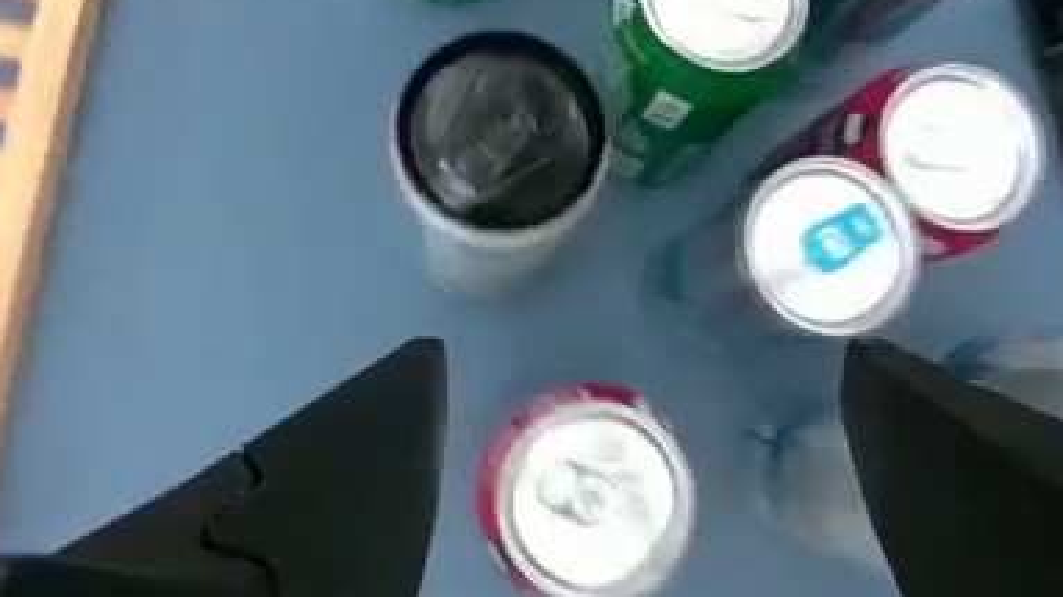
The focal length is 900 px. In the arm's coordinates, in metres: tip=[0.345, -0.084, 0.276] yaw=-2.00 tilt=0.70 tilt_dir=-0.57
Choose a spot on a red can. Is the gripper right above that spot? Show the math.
Red can: at (584, 498)
Spot straight below the gripper: (542, 469)
Gap right in the picture ≈ 0.011 m
Gap up in the picture ≈ -0.007 m
Picture right, in the arm's axes = (cos(yaw), sin(yaw)) = (cos(-2.00), sin(-2.00)) = (-0.416, -0.909)
Picture up, in the arm's axes = (-sin(yaw), cos(yaw)) = (0.909, -0.416)
Move = gap right × picture right + gap up × picture up = 0.011 × (-0.416, -0.909) + (-0.007) × (0.909, -0.416) = (-0.011, -0.007) m
Target = tip + move = (0.345, -0.084) + (-0.011, -0.007) = (0.334, -0.091) m
Distance to move = √((-0.011)² + (-0.007)²) = 0.013 m
Lined up (within 0.02 m)? 0.013 < 0.02, so yes
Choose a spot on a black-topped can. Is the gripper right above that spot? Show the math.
Black-topped can: at (495, 159)
Spot straight below the gripper: (542, 469)
Gap right in the picture ≈ -0.016 m
Gap up in the picture ≈ 0.074 m
Picture right, in the arm's axes = (cos(yaw), sin(yaw)) = (cos(-2.00), sin(-2.00)) = (-0.416, -0.909)
Picture up, in the arm's axes = (-sin(yaw), cos(yaw)) = (0.909, -0.416)
Move = gap right × picture right + gap up × picture up = -0.016 × (-0.416, -0.909) + 0.074 × (0.909, -0.416) = (0.074, -0.016) m
Target = tip + move = (0.345, -0.084) + (0.074, -0.016) = (0.419, -0.100) m
Distance to move = √(0.074² + (-0.016)²) = 0.076 m
Lined up (within 0.02 m)? 0.076 ≥ 0.02, so no
